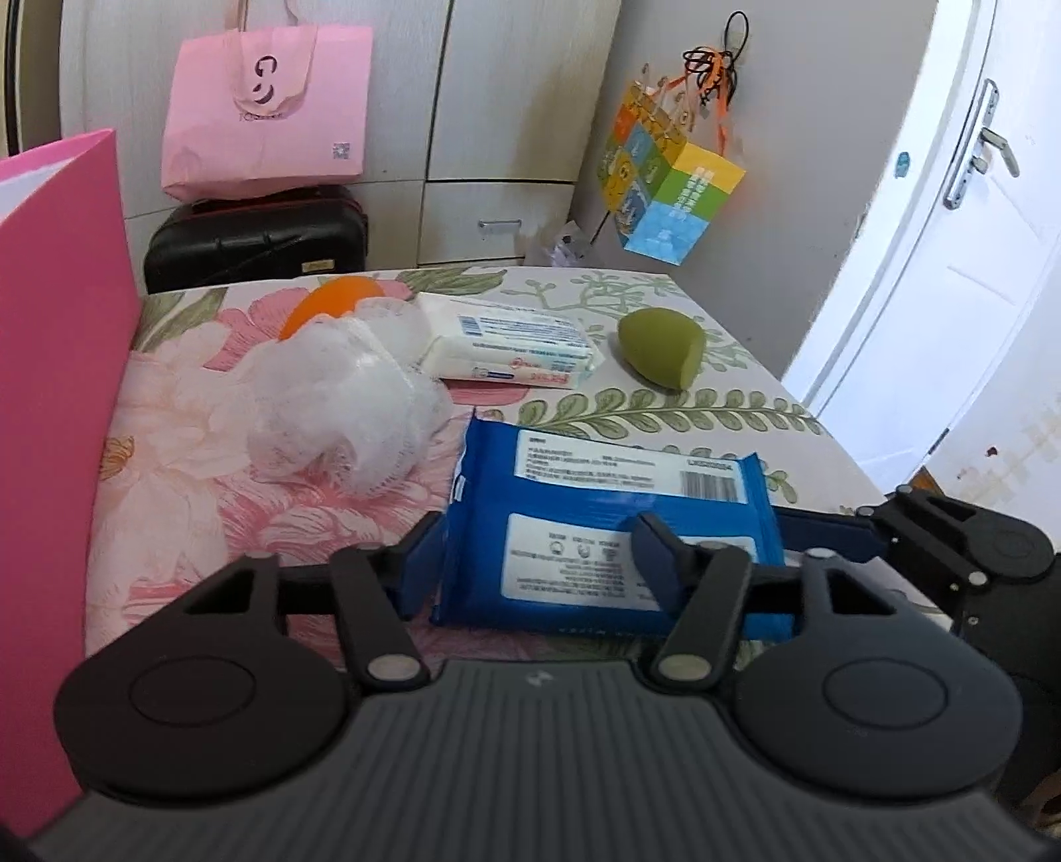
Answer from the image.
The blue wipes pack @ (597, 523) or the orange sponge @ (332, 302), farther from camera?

The farther one is the orange sponge.

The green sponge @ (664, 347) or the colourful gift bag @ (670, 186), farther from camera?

The farther one is the colourful gift bag.

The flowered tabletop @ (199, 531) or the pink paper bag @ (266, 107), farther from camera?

The farther one is the pink paper bag.

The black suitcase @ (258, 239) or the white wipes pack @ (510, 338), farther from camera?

The farther one is the black suitcase.

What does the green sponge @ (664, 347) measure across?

Probably around 4.8 centimeters.

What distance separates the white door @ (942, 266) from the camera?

The white door @ (942, 266) sits about 55.6 centimeters away.

